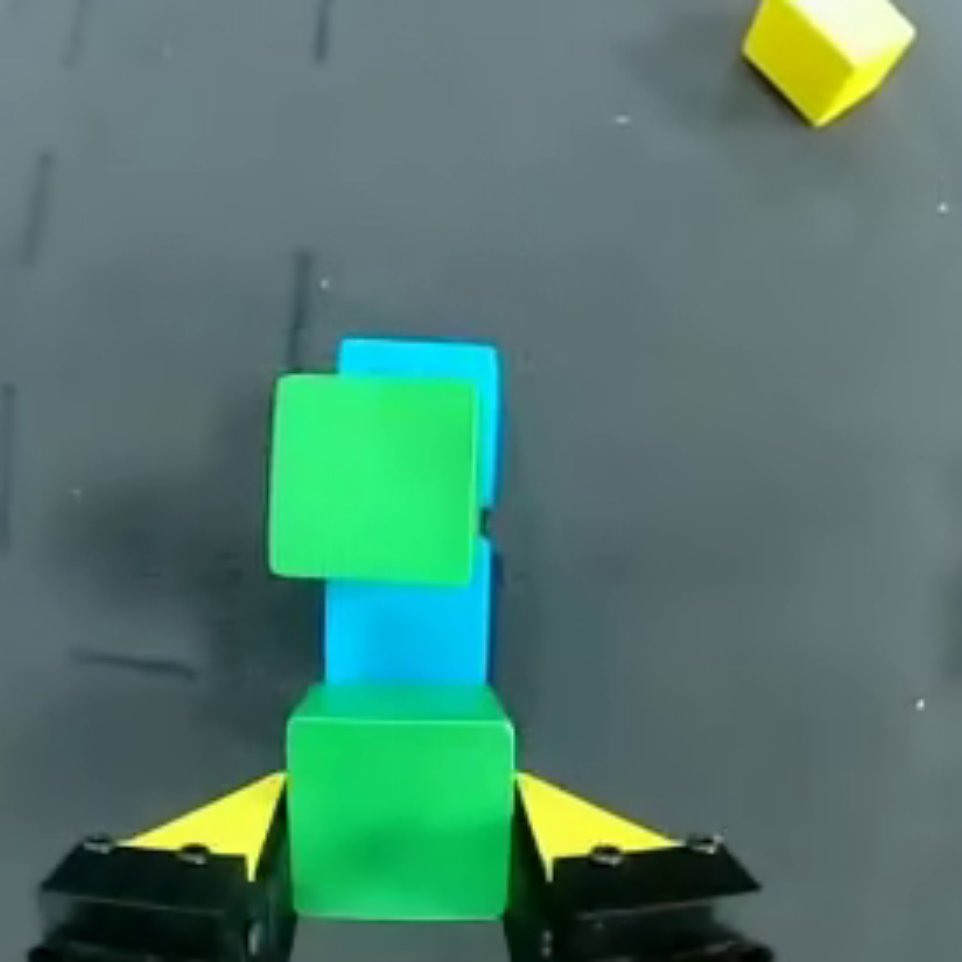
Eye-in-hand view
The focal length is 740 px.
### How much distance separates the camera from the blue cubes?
Close to 0.134 metres.

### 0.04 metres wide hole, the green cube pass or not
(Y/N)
Y

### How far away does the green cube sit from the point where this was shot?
Approximately 0.104 metres.

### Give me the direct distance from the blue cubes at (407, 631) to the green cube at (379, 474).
approx 0.041 metres

